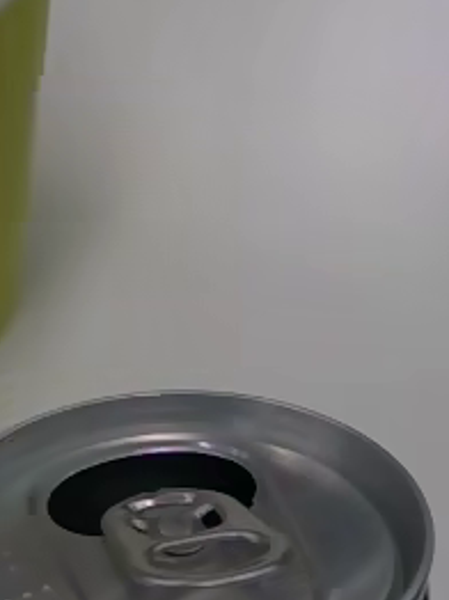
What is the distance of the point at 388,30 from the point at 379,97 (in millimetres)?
51

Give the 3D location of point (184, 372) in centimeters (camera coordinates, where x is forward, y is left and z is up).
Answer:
(41.6, 1.9, -3.4)

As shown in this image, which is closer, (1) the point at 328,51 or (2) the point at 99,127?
(2) the point at 99,127

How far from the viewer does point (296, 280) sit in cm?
45.1

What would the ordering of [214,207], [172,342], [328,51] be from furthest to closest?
[328,51]
[214,207]
[172,342]

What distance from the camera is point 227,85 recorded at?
503 millimetres

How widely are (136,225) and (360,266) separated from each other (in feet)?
0.38

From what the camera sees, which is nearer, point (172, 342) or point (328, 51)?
point (172, 342)

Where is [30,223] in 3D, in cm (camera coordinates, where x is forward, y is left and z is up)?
(44.1, 9.5, 3.7)

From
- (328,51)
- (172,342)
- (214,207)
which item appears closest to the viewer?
(172,342)

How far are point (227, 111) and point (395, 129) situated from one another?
93mm

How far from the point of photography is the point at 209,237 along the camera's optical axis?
1.491 feet

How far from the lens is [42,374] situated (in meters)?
0.40

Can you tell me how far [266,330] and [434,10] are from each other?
247mm

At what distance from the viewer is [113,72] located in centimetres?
49.4

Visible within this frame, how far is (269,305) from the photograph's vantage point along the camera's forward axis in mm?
441

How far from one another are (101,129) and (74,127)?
1.4cm

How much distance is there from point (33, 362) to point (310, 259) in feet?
0.48

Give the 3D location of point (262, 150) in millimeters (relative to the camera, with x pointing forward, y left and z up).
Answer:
(486, -20, 79)

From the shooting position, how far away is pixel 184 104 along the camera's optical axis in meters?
0.49

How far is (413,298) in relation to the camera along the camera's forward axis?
0.46m

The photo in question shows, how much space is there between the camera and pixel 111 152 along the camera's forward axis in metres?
0.47

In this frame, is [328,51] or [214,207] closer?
[214,207]
